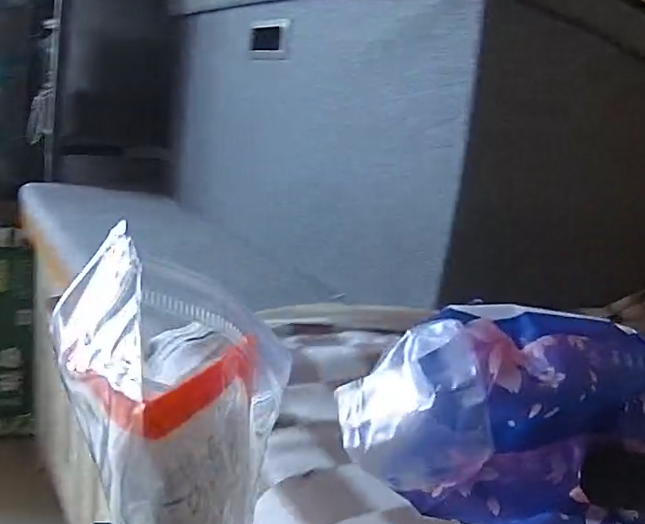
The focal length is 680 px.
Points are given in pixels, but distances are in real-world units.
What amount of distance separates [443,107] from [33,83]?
3.557 feet

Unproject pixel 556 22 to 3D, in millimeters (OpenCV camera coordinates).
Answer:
(214, -215, 557)

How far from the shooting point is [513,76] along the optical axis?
21.57 inches

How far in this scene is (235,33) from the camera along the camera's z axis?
89.8 cm

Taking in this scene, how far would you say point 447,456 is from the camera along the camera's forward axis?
0.642ft

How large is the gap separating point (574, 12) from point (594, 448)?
471 mm

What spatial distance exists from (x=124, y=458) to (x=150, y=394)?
13 millimetres

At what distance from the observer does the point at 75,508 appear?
0.901m

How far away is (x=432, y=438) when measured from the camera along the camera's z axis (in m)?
0.196

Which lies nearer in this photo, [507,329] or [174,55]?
[507,329]

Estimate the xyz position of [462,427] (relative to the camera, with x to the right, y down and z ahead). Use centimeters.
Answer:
(4.2, 4.7, 19.4)

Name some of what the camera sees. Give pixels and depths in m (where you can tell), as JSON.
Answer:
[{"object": "grey bench", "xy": [177, 233]}, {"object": "green carton", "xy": [4, 340], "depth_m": 1.210}, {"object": "large grey storage box", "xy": [433, 110], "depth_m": 0.575}, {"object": "wrapper", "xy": [525, 421], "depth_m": 0.196}, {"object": "orange strip", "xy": [177, 411], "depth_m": 0.118}]

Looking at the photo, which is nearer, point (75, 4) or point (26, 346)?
point (75, 4)

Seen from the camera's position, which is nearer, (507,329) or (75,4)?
(507,329)

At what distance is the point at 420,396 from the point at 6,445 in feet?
4.211

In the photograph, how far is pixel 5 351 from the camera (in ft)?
3.990

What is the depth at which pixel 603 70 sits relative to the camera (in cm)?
60.4

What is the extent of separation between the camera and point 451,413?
19.5cm
